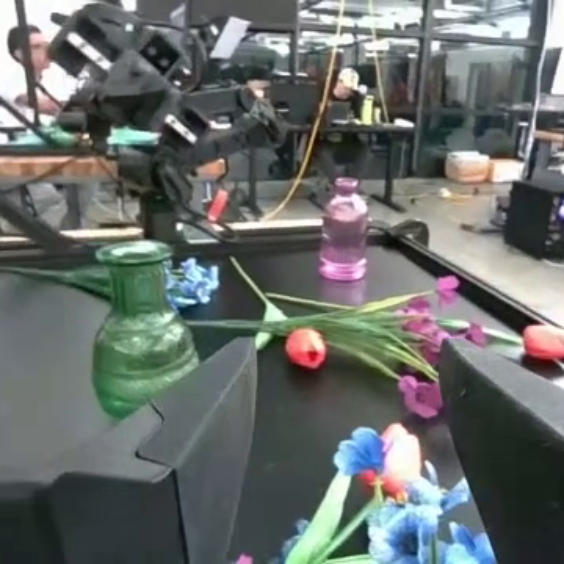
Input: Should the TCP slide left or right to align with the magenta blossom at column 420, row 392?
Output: right
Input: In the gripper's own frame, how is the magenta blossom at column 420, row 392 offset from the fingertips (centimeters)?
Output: right by 7.4, down by 17.0, forward by 24.6
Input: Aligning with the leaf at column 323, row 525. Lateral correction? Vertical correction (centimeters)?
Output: left by 0.5, down by 15.7
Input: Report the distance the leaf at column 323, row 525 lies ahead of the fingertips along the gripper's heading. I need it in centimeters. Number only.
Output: 10.4
